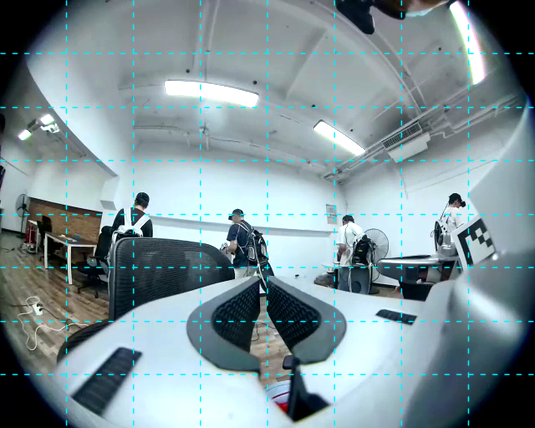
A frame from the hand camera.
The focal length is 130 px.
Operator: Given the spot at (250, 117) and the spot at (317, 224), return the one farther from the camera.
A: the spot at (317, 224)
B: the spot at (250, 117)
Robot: A
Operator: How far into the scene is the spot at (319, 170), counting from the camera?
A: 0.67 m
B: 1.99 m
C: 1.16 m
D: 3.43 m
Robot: D
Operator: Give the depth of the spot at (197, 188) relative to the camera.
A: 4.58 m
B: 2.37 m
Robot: B
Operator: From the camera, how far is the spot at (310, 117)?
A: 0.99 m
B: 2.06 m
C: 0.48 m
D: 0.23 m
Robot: B
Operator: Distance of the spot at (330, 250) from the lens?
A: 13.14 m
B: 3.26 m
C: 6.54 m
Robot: B
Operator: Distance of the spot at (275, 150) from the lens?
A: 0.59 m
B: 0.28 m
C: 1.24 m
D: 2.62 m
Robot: D
